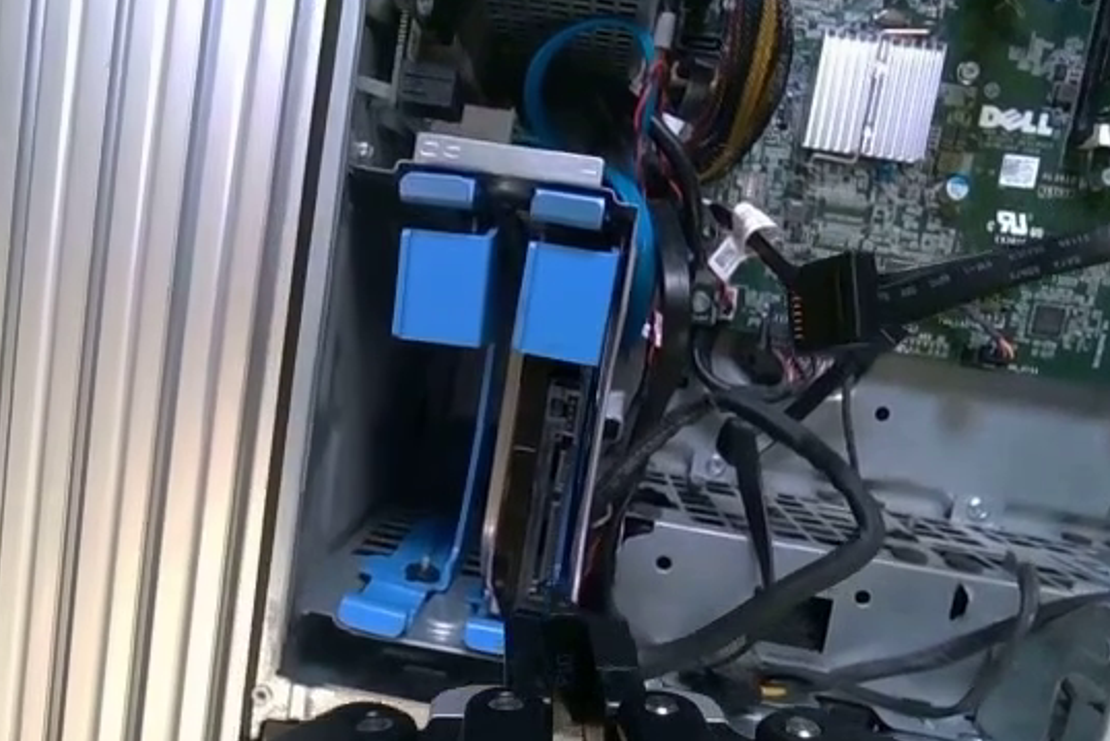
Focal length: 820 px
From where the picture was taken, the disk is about 19.8 centimeters away.
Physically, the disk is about 5.8 centimeters in length.
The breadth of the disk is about 2.2 centimeters.
